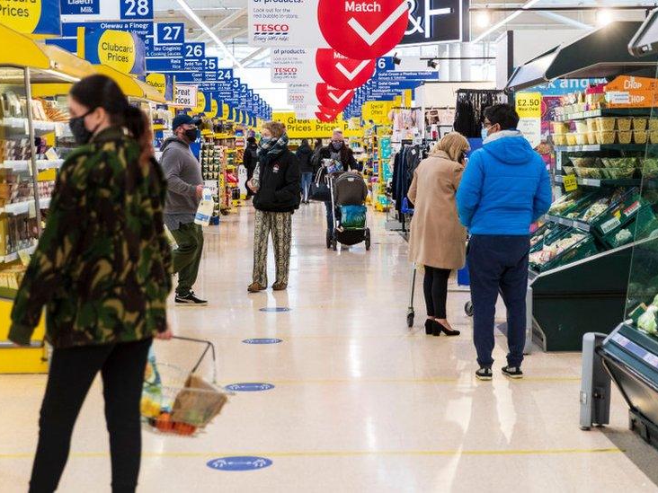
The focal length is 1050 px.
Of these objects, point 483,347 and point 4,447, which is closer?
point 4,447

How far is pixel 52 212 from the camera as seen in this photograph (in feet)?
10.1

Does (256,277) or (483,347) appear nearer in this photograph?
(483,347)

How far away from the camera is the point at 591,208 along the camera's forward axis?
23.9 feet

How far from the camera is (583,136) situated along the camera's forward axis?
748cm

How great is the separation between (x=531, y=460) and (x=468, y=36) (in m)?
6.78

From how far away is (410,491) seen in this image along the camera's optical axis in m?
4.25

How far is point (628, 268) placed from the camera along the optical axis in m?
6.93

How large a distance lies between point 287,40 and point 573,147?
14.0ft

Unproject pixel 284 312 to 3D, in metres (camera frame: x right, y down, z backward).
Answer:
(-0.38, 0.57, -9.02)

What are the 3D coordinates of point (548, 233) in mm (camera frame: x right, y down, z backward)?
(1638, -100, -7842)

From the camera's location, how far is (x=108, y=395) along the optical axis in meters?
3.31

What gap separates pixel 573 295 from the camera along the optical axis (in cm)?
692

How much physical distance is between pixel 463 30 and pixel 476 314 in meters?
5.01

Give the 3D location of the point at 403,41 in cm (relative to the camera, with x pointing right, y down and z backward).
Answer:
(73, -201, -1032)

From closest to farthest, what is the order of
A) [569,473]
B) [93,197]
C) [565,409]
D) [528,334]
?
[93,197] → [569,473] → [565,409] → [528,334]

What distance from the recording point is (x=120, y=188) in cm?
313

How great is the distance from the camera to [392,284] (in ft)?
35.6

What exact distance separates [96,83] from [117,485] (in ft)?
4.14

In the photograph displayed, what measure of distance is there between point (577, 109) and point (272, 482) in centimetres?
435

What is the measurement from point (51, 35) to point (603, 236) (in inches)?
181

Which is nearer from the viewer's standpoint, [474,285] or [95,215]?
[95,215]

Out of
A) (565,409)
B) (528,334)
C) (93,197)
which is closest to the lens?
(93,197)
